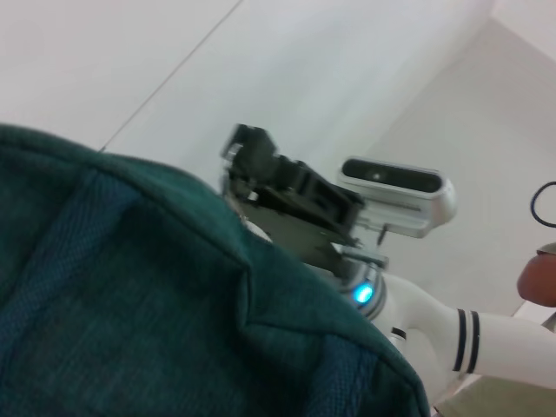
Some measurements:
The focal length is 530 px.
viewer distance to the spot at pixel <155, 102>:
66 cm
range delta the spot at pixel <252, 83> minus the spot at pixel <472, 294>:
-85 cm
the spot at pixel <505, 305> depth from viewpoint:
166 cm
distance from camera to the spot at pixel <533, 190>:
168 cm
